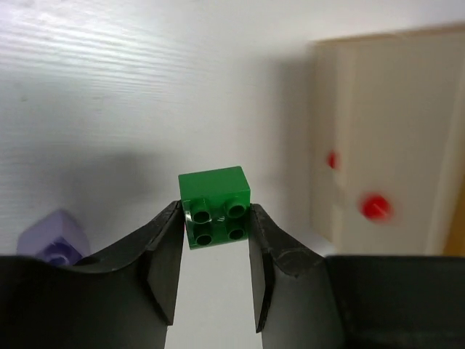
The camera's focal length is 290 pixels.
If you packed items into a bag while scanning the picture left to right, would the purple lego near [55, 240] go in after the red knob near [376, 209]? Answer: no
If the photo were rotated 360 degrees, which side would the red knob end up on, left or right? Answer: right
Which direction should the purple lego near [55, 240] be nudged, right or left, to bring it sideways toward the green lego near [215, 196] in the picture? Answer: right
